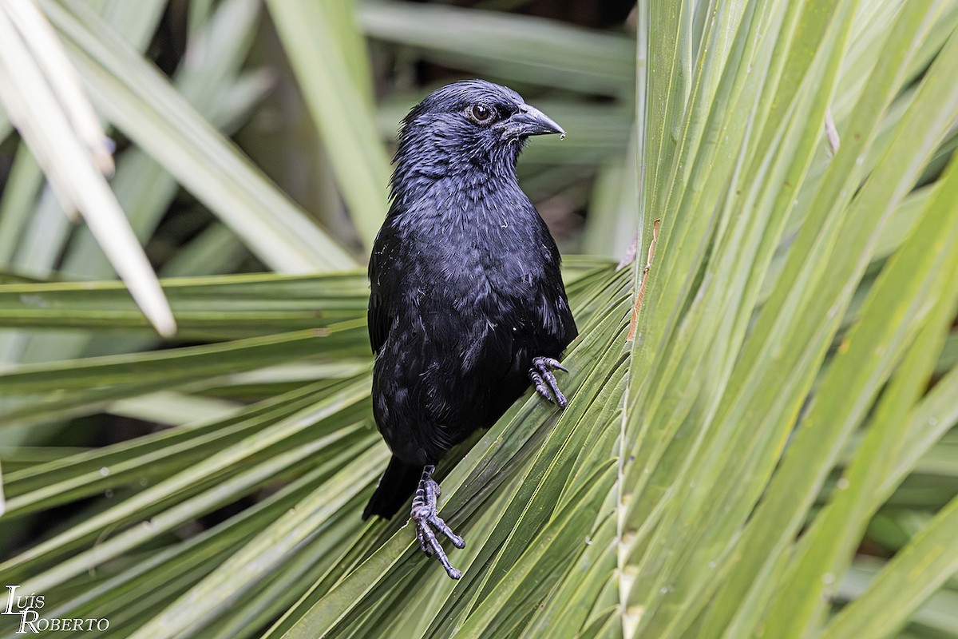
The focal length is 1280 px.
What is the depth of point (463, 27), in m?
0.51
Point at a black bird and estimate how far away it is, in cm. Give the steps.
Location: (458, 291)
Edge pixels: (427, 551), (484, 83)
Size in pixels = √((484 − 427)² + (551 − 83)²) = 471 px
True size ≈ 14.0 cm
Depth = focal length × true size ÷ size in pixels = 1280 × 14.0 ÷ 471 = 38.0 cm
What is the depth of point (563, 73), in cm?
53.0
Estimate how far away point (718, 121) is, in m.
0.24
